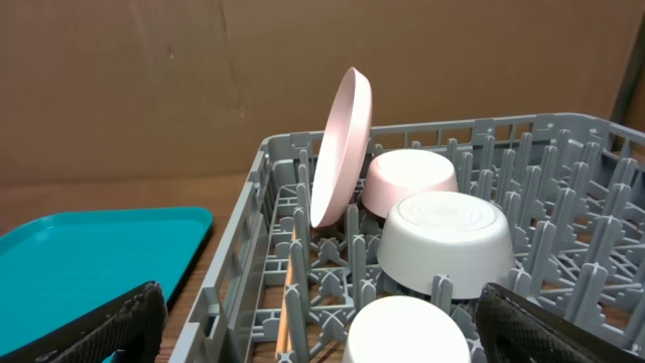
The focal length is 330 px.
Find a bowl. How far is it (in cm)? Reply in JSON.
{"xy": [446, 233], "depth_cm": 24.9}
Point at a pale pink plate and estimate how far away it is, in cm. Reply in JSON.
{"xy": [344, 164], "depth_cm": 29.2}
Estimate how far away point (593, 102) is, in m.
0.57
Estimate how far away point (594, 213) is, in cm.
41.3
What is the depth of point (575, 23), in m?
0.52
